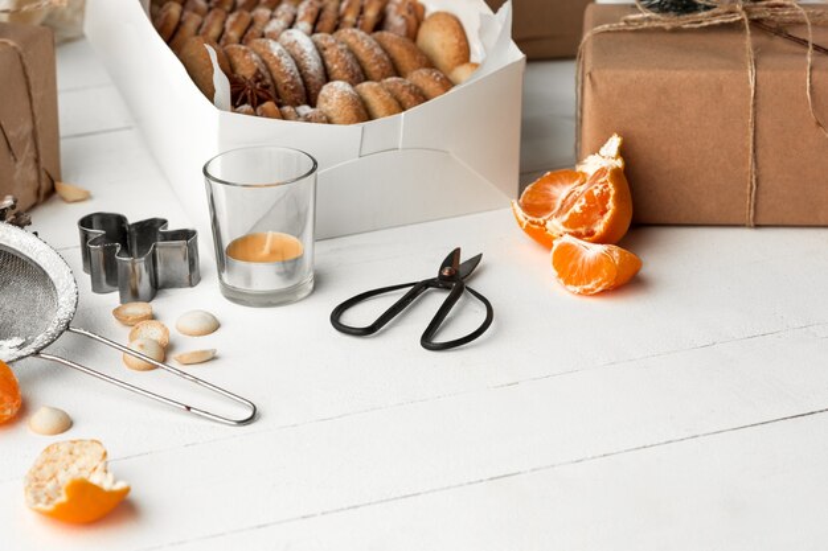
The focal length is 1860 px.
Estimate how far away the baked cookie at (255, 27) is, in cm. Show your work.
Edge pixels: (257, 7), (247, 43)
Actual size ≈ 2.3 cm
Size in pixels = √((257 − 247)² + (43 − 7)²) = 37 px
Distance from the camera = focal length × actual size / size in pixels = 1860 × 2.3 / 37 = 115.6 cm
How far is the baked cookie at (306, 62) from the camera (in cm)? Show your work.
Edge pixels: (281, 33), (315, 104)
Actual size ≈ 4.6 cm
Size in pixels = √((315 − 281)² + (104 − 33)²) = 79 px
Distance from the camera = focal length × actual size / size in pixels = 1860 × 4.6 / 79 = 108.3 cm
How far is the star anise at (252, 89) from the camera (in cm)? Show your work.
Edge pixels: (231, 96), (274, 96)
Actual size ≈ 2.4 cm
Size in pixels = 274 − 231 = 43 px
Distance from the camera = focal length × actual size / size in pixels = 1860 × 2.4 / 43 = 103.8 cm
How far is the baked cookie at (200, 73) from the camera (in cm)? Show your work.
Edge pixels: (181, 47), (216, 92)
Actual size ≈ 3.2 cm
Size in pixels = √((216 − 181)² + (92 − 47)²) = 57 px
Distance from the camera = focal length × actual size / size in pixels = 1860 × 3.2 / 57 = 104.4 cm
